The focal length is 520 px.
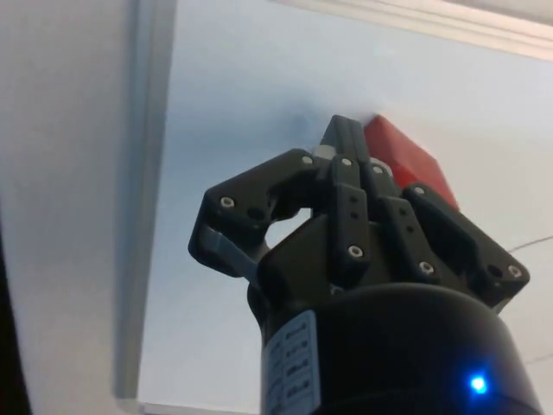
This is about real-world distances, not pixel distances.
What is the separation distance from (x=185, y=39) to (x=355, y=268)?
0.561ft

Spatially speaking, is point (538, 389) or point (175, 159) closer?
point (175, 159)

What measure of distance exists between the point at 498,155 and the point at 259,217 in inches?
7.78

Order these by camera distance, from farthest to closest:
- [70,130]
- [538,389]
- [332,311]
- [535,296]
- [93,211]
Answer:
[538,389] > [535,296] > [93,211] > [70,130] > [332,311]

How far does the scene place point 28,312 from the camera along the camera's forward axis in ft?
1.308

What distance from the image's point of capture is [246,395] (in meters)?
0.469

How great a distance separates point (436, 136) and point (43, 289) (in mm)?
289

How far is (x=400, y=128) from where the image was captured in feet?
0.967

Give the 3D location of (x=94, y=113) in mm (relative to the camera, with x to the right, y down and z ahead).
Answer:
(-101, -56, 290)

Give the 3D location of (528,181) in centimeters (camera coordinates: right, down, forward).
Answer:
(14.9, -2.1, 31.6)

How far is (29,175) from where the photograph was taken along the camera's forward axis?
0.317m

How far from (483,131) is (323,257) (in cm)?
18.8

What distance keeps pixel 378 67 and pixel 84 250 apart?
0.224 meters

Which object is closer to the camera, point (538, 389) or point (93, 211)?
point (93, 211)

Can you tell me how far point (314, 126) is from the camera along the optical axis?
0.294 m

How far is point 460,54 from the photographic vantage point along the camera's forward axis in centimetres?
26.8

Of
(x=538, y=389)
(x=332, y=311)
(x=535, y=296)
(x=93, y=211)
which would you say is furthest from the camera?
(x=538, y=389)

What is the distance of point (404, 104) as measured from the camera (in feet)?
0.936

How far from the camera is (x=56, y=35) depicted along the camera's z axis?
26.2 centimetres

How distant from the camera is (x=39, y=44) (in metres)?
0.265

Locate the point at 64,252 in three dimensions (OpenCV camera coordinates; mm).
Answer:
(-145, 24, 358)

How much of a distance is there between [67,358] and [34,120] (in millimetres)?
225

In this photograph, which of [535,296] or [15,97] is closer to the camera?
[15,97]
